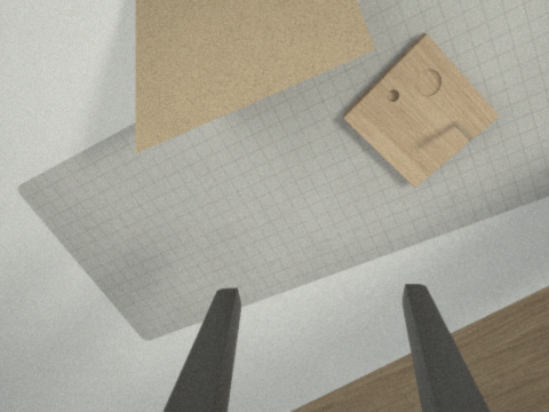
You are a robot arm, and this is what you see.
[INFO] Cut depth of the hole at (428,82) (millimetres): 3 mm
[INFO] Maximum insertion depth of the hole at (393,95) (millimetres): 7 mm
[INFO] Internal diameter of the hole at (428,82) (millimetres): 19 mm
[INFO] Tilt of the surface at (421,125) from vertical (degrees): 90°
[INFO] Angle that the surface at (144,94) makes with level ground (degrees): 50°
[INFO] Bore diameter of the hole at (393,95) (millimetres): 9 mm
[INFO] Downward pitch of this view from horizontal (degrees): 62°
